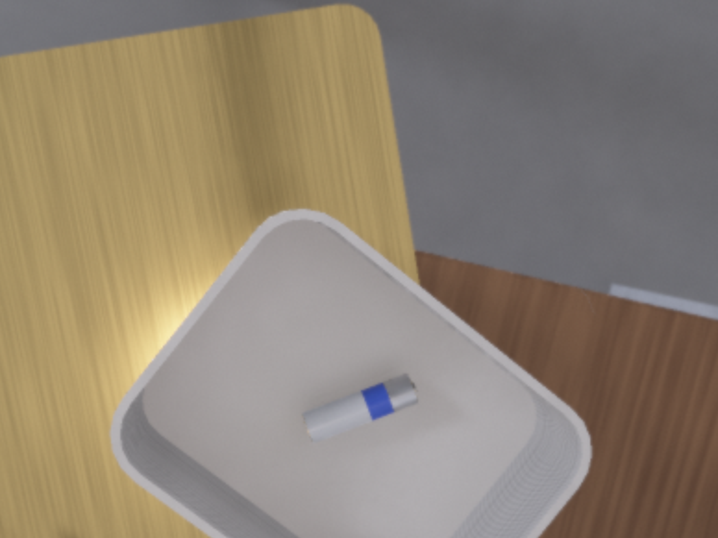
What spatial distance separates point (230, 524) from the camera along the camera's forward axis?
306 millimetres

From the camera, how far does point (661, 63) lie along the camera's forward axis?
1088mm

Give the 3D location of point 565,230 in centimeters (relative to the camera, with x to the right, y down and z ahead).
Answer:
(28.8, -5.4, 109.0)

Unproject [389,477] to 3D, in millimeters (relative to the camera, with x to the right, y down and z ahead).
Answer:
(14, 96, 352)

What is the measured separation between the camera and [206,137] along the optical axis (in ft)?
1.095

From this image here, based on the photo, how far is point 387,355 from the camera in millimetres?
348

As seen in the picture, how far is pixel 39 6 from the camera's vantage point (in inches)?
38.69

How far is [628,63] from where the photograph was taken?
108.2 centimetres

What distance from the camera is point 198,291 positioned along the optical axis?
1.111 feet

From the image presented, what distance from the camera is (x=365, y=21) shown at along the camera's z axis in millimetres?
338
